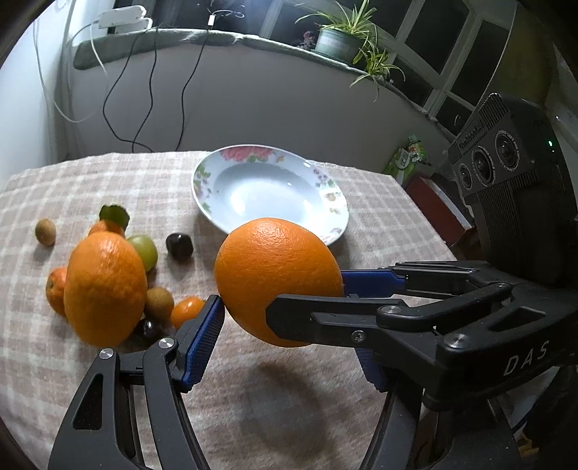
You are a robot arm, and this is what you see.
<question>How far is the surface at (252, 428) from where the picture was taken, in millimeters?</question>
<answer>109 millimeters</answer>
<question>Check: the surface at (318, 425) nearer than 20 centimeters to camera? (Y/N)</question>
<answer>Y</answer>
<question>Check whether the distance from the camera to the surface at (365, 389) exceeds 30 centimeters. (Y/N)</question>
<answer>N</answer>
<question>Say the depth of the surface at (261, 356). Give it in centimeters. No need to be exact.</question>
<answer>15 centimeters</answer>
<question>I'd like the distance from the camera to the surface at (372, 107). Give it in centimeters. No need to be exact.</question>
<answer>61 centimeters</answer>
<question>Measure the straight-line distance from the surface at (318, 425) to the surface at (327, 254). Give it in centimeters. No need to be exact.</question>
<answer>13 centimeters</answer>
